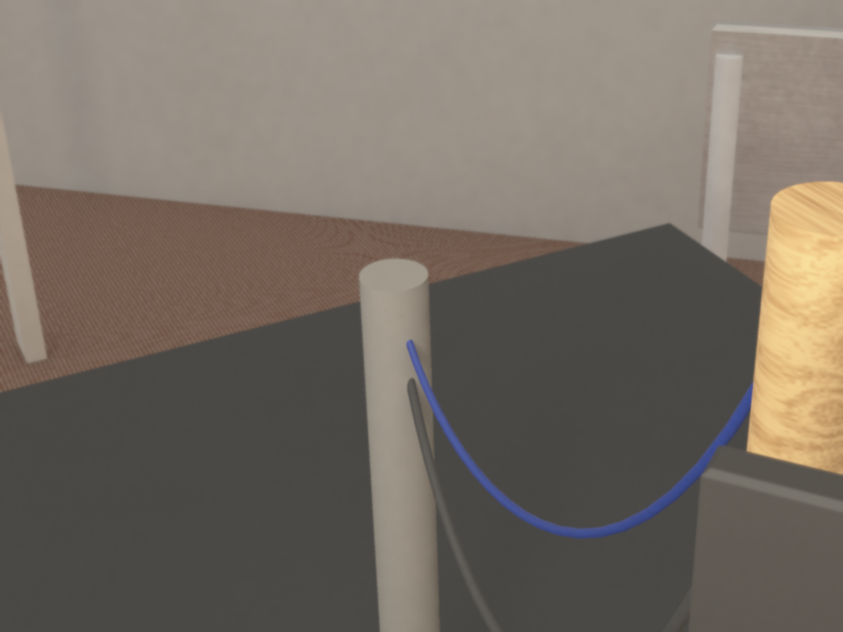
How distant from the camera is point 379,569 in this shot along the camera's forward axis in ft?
2.089

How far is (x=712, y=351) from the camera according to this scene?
3.480 ft

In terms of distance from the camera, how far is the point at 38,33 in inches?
120.60

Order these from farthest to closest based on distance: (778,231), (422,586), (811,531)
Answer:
(422,586) > (778,231) > (811,531)

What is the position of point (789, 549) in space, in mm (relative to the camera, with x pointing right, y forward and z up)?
(50, 200, -32)

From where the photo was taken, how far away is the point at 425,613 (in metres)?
0.643

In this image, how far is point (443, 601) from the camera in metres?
0.833

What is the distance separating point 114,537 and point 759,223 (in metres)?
0.919

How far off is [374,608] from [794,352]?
549 mm

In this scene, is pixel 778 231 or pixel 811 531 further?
pixel 778 231

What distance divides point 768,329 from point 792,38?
1.229 meters

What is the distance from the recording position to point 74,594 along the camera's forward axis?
2.783ft

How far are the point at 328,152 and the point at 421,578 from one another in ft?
7.949

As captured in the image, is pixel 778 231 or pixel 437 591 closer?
pixel 778 231

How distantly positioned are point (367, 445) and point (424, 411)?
382 mm

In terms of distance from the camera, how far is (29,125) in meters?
3.185

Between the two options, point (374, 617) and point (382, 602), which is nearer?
point (382, 602)

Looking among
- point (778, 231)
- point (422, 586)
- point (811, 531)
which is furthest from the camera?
point (422, 586)

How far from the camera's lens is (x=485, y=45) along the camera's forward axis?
2.793 meters

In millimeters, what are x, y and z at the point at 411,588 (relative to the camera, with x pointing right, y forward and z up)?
(-4, 633, -119)

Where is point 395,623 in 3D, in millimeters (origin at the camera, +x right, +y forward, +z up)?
(-12, 645, -136)

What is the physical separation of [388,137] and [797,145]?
4.931 ft

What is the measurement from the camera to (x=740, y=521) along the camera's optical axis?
0.201m
